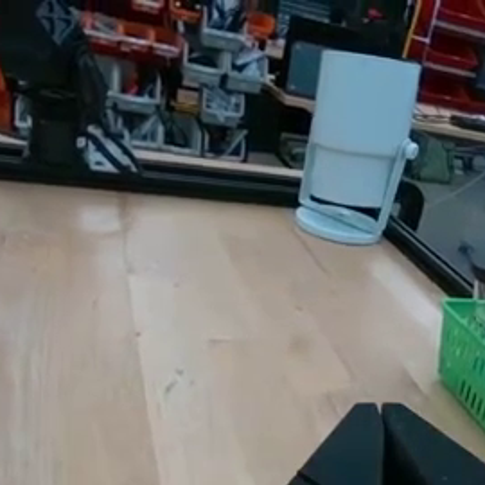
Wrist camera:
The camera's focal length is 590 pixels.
Is the white cylinder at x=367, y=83 too wide for the fingers, given they open to 20 centimetres?

No

camera fixed. does the white cylinder move left or right to get centred horizontally?

Left

